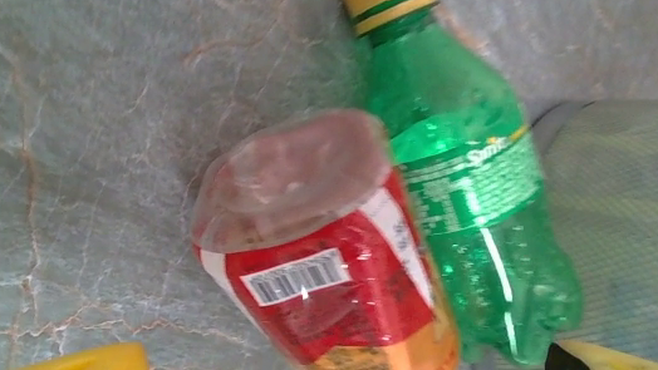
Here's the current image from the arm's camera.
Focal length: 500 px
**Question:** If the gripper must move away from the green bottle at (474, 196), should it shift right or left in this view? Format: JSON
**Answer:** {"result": "left"}

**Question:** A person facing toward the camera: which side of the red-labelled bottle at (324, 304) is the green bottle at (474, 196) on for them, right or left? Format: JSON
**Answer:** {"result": "left"}

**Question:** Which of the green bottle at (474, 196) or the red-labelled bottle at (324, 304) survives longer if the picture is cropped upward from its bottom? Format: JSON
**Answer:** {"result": "the green bottle"}

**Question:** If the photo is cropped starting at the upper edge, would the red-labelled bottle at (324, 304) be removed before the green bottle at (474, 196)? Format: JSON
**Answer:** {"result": "no"}

